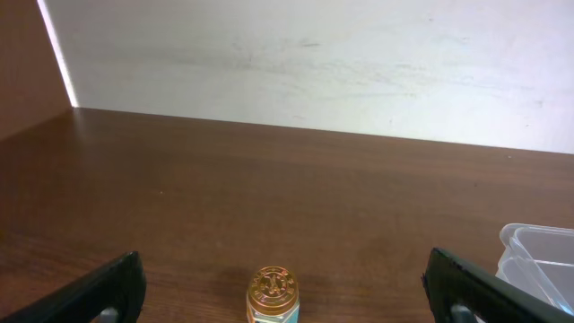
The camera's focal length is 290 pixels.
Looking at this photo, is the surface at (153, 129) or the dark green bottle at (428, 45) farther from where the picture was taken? I can't tell, because I don't see any dark green bottle.
So how far away from us is the surface at (280, 224) in this picture? 36.4 centimetres.
Which is closer: the surface at (483, 299), the surface at (458, 135)? The surface at (483, 299).
